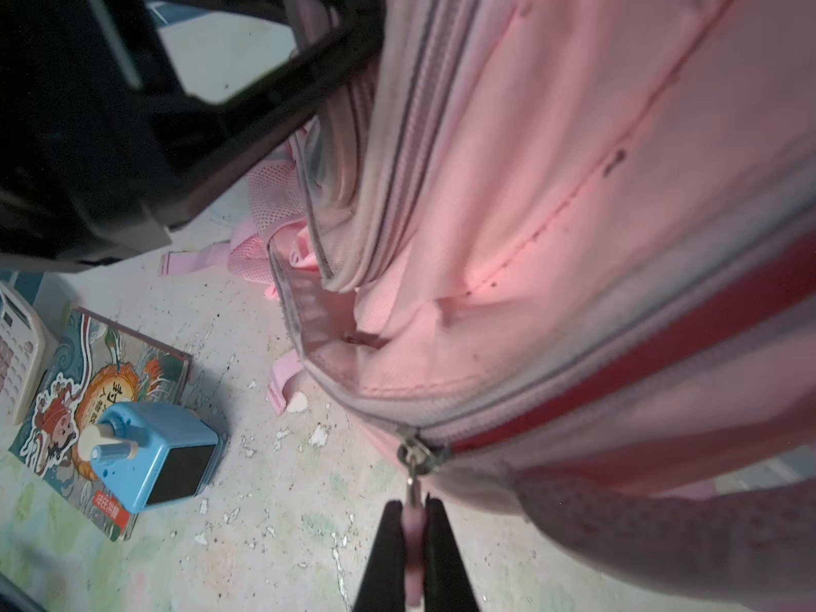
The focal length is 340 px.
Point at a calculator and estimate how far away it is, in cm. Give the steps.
Location: (15, 350)
Edge pixels: (10, 422), (28, 302)
Span in pixels = √((28 - 10)² + (422 - 302)²) = 121 px
True span ≈ 15.1 cm
Depth = focal length × true span / span in pixels = 340 × 15.1 / 121 = 42.4 cm
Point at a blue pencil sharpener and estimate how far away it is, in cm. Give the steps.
Location: (153, 455)
Edge pixels: (109, 407), (195, 495)
Span in pixels = √((195 - 109)² + (495 - 407)²) = 123 px
True span ≈ 10.0 cm
Depth = focal length × true span / span in pixels = 340 × 10.0 / 123 = 27.6 cm
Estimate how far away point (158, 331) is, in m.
0.386
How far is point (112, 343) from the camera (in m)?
0.401
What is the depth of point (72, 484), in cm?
38.0
